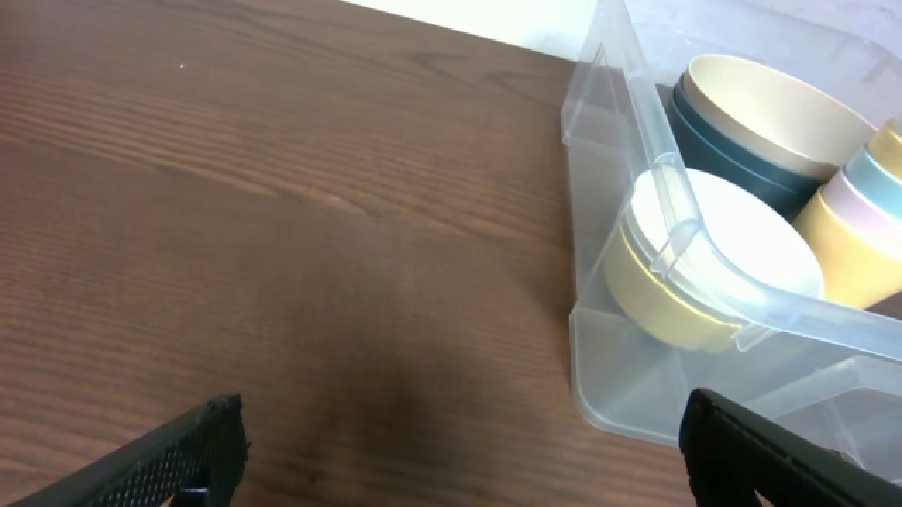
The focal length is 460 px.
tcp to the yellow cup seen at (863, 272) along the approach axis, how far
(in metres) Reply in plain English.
The approach-axis offset between the TCP and the yellow cup seen at (863, 272) is 0.172 metres.
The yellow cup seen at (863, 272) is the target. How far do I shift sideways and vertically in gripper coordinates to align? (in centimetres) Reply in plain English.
The sideways and vertical offset from the gripper's axis to the yellow cup seen at (863, 272) is 24.8 centimetres to the right and 5.8 centimetres down.
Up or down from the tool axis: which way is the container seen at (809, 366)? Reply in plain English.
In the gripper frame, pointing straight at the container seen at (809, 366) requires the gripper to move down.
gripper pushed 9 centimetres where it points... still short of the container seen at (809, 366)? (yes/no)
No.
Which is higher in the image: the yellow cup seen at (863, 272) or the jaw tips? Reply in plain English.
In the image, the yellow cup seen at (863, 272) appears higher than the jaw tips.
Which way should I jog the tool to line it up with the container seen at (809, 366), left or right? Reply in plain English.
The container seen at (809, 366) is positioned to the gripper's right.
